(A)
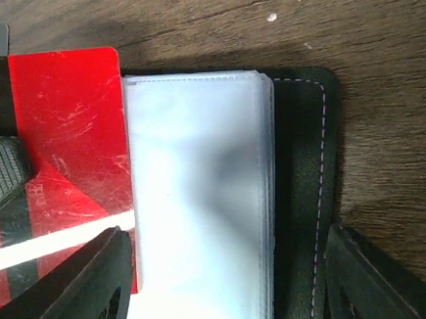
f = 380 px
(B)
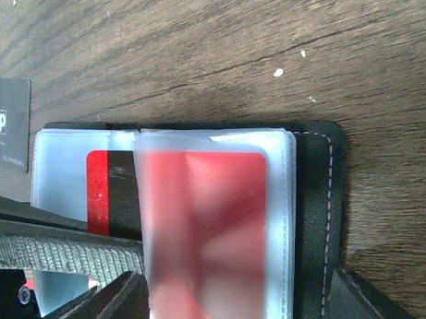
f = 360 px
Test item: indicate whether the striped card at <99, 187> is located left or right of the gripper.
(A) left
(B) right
A
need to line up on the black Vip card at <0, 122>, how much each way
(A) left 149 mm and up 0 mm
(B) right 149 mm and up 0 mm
A
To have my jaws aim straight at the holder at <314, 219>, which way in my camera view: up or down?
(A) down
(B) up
B
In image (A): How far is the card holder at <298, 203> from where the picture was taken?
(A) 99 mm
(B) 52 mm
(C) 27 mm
A
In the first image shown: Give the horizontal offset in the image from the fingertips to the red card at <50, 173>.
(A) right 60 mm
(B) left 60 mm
B
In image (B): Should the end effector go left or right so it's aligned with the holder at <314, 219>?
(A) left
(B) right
B
